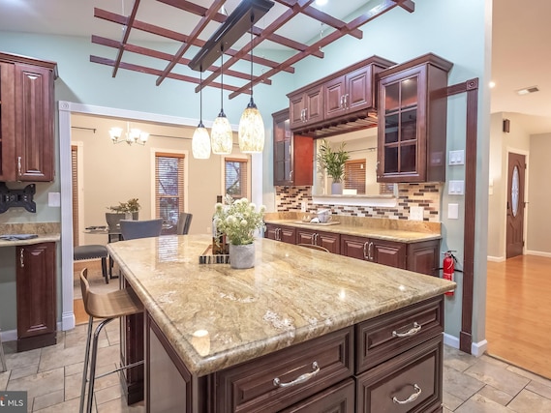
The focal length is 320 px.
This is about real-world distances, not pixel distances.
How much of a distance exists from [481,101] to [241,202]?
2.18 metres

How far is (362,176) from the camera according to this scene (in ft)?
12.1

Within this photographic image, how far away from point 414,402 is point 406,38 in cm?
314

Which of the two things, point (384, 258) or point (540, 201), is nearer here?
point (384, 258)

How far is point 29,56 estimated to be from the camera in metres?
2.84

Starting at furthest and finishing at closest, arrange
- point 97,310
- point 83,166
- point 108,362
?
1. point 83,166
2. point 108,362
3. point 97,310

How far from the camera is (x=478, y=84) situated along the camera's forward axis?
2.54m

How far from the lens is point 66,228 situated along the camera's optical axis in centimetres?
307

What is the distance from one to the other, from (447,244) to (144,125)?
570 cm

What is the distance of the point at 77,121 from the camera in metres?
5.61

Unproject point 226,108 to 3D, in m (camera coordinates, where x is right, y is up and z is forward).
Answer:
(-0.64, 1.27, 4.13)

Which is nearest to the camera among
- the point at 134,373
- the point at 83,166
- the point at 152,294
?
the point at 152,294

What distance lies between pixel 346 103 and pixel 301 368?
112 inches

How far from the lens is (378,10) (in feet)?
6.21

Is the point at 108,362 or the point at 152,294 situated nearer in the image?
the point at 152,294

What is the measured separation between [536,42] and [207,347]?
14.8 ft

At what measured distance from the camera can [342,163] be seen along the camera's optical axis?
3.99 meters

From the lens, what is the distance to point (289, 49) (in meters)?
4.62

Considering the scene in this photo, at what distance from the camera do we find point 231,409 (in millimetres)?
829

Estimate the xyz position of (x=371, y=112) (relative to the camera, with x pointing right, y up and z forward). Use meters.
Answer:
(0.94, 0.93, 3.15)

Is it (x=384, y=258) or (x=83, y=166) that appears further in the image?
(x=83, y=166)

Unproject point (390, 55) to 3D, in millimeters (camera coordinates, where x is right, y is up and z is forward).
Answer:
(1181, 1549, 3284)

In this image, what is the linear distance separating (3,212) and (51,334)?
117 centimetres
